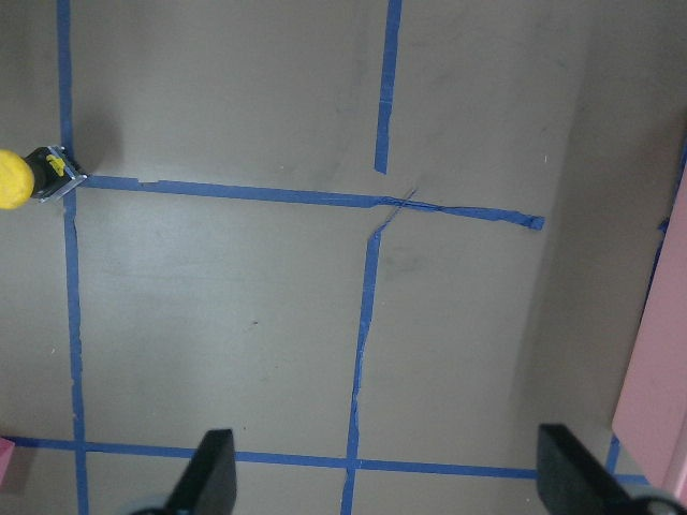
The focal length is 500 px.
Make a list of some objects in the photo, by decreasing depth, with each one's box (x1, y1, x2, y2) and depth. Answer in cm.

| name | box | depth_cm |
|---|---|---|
| blue tape | [360, 459, 537, 480] | 44.9 |
| blue tape | [605, 435, 620, 474] | 44.7 |
| blue tape | [236, 452, 348, 469] | 44.7 |
| blue tape | [85, 442, 195, 458] | 44.4 |
| blue tape | [3, 436, 76, 451] | 44.0 |
| pink box | [0, 438, 15, 485] | 43.0 |
| blue tape | [340, 200, 410, 515] | 40.3 |
| blue tape | [63, 190, 89, 515] | 39.3 |
| blue tape | [82, 176, 545, 231] | 39.2 |
| pink box | [613, 176, 687, 503] | 38.7 |
| blue tape | [375, 0, 403, 174] | 38.1 |
| blue tape | [57, 0, 74, 157] | 36.9 |
| yellow and black tool | [0, 146, 87, 209] | 34.7 |

